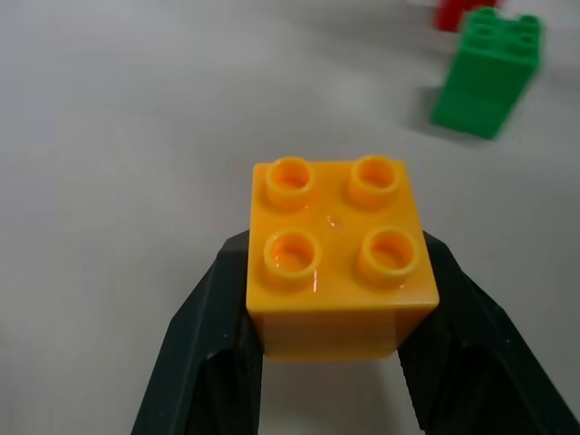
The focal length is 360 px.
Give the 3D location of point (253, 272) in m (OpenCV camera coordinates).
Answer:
(-0.007, 0.010, 0.066)

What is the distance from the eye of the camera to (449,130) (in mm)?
161

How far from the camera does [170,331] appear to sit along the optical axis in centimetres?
6.3

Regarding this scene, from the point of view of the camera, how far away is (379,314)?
0.065 meters

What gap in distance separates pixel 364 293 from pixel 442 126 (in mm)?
125

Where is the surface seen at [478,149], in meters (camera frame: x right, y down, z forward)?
(0.082, -0.030, 0.154)

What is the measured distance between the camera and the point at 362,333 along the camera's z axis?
2.83 inches

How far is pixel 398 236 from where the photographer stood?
6.6 centimetres

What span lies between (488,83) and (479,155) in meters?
0.029

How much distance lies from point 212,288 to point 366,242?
0.100 feet

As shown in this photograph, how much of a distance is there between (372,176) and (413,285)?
0.96 inches

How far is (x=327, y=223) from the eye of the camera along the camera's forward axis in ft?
0.234

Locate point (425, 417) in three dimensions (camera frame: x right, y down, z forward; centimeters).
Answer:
(2.6, 3.9, 6.8)

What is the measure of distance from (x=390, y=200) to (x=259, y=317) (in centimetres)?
3.4

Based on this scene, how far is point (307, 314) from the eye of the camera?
0.064 m

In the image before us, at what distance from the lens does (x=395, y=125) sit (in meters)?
0.162

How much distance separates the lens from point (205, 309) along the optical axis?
64 millimetres
